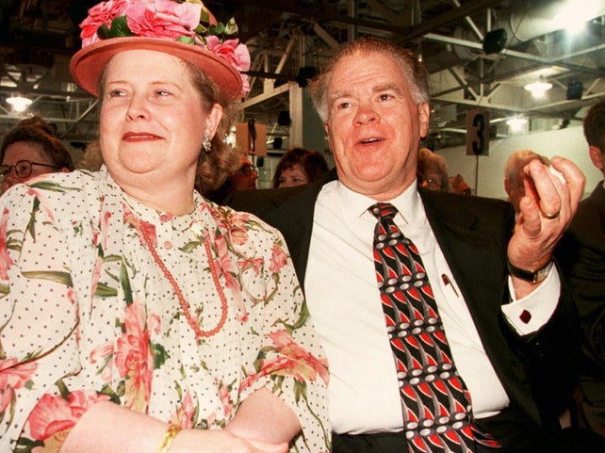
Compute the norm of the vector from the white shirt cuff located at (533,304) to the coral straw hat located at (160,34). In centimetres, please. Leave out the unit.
69.2

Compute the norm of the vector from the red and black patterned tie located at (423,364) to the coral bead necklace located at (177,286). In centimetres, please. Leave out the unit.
40.1

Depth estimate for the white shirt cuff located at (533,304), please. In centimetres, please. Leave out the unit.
129.0

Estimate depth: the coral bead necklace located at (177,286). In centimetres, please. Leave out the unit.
111.1

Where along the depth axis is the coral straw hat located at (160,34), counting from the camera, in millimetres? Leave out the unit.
1134

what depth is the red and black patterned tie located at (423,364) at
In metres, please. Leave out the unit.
1.252

